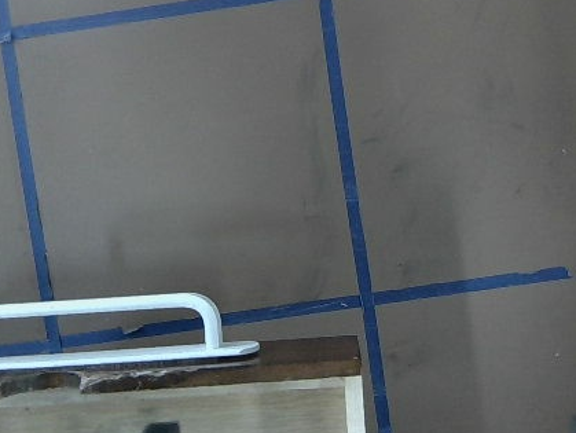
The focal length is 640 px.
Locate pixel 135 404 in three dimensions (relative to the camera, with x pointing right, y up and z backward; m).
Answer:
(-0.091, -0.113, -0.392)

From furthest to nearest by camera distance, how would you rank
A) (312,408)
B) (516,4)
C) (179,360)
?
(516,4) → (312,408) → (179,360)

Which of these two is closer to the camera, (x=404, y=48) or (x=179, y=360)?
(x=179, y=360)

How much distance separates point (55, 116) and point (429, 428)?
14.80 inches

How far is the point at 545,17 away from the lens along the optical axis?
46.6cm

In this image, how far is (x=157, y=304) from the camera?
35.8cm

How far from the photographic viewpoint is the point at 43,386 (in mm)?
345

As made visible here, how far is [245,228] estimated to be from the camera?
19.47 inches

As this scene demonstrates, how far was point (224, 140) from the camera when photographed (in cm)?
49.0

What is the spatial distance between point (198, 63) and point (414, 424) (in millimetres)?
324

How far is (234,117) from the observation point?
48.8cm

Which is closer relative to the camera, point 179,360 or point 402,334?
point 179,360

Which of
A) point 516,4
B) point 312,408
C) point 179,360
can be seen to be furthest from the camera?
point 516,4

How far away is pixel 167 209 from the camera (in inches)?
19.57

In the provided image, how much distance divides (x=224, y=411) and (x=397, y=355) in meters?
0.163

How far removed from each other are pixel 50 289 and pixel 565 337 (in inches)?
15.80

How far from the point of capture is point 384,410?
19.63 inches

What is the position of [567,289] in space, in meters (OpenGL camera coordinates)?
(0.215, -0.056, -0.482)

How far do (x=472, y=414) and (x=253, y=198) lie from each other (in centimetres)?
23.9

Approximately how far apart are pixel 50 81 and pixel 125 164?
0.084 metres

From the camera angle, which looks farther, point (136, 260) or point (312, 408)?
point (136, 260)

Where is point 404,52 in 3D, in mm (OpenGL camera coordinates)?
(88, 123, -475)

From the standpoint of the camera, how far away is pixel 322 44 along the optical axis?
0.479 m
